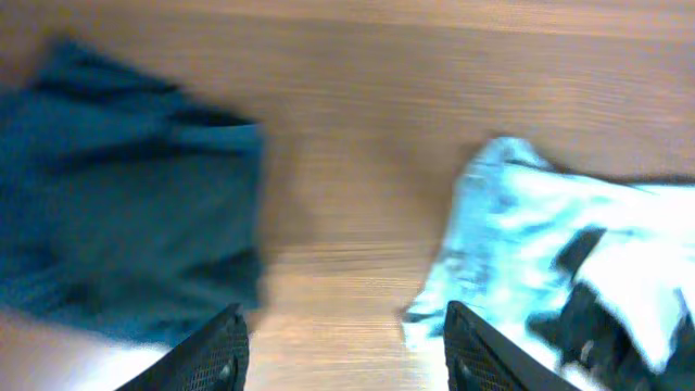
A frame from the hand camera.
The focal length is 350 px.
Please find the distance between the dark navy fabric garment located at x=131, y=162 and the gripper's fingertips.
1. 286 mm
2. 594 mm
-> 1
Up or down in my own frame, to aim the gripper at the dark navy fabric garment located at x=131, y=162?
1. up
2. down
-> 2
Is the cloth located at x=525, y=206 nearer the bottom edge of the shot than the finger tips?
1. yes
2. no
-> 2
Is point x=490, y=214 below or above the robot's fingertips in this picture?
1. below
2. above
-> 2
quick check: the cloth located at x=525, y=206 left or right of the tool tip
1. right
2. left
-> 1
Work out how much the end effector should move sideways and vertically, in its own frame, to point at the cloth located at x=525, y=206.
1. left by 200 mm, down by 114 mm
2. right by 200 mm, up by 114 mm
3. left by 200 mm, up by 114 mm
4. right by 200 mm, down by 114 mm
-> 4
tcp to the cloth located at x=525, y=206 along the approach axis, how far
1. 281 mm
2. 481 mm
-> 1
